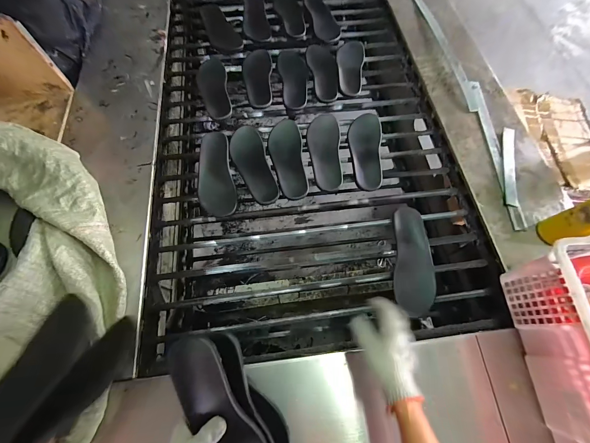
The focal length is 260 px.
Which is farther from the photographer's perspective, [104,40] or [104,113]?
[104,40]

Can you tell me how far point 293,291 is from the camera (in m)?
0.609

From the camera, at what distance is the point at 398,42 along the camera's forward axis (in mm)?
936

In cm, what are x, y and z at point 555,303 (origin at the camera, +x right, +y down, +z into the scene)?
(44.0, 13.9, 44.6)

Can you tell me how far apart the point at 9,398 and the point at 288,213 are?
56.6cm

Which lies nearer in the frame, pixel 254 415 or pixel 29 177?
pixel 254 415

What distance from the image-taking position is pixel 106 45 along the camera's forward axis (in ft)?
2.762

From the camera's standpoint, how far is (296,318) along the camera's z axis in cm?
58.0

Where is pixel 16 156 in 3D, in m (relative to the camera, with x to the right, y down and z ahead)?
(-0.568, -0.132, 0.539)

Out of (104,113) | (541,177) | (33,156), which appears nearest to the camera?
(33,156)

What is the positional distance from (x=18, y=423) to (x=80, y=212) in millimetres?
344

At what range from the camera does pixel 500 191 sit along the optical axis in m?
0.662

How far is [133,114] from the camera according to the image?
72.9 centimetres

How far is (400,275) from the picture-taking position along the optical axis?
0.590 m

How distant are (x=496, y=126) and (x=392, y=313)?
652mm

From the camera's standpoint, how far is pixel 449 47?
0.864m

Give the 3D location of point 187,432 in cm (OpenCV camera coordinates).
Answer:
(-15.6, 30.8, 38.6)

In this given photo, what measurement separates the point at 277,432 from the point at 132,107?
84.6 cm

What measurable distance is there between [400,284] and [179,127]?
0.964 meters

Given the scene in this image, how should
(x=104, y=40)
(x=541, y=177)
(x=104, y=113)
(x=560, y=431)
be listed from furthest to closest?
(x=104, y=40), (x=104, y=113), (x=541, y=177), (x=560, y=431)

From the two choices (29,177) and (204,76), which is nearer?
(29,177)

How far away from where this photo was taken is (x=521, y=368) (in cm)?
51.0

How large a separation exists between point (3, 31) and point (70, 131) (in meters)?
0.230
